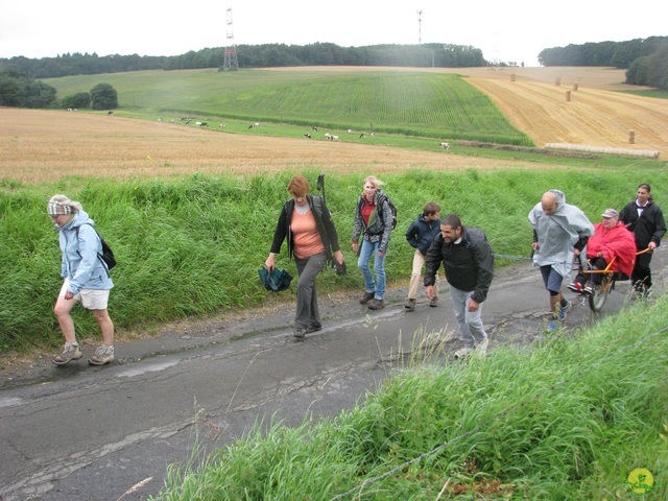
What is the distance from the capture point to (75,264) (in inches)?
249

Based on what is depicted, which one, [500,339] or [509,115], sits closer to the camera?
[500,339]

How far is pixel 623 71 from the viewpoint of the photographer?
78.3m

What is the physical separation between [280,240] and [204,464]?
4.03m

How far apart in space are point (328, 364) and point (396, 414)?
2.45 m

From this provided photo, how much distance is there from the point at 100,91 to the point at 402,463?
77.1 metres

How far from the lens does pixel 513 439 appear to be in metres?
4.09

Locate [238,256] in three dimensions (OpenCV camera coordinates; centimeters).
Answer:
(-152, 9, 960)

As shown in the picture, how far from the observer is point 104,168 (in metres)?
17.3

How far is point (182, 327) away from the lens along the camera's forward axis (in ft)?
26.2

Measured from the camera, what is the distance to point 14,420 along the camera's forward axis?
5.09m

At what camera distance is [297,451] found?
3.71m

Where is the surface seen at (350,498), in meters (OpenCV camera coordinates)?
(0.09, 1.41, 3.44)

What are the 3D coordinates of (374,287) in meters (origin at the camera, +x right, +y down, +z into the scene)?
(0.64, 0.59, 9.61)

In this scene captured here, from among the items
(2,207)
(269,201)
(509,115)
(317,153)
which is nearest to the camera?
(2,207)

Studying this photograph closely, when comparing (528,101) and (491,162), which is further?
(528,101)

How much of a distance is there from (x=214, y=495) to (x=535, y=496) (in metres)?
1.94

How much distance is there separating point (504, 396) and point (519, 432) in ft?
1.09

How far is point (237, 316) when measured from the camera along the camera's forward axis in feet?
28.2

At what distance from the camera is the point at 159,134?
3625 cm

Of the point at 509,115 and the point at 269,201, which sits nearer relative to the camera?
the point at 269,201

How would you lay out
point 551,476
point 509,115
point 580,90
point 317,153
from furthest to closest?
point 580,90 → point 509,115 → point 317,153 → point 551,476

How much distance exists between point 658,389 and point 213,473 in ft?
12.3
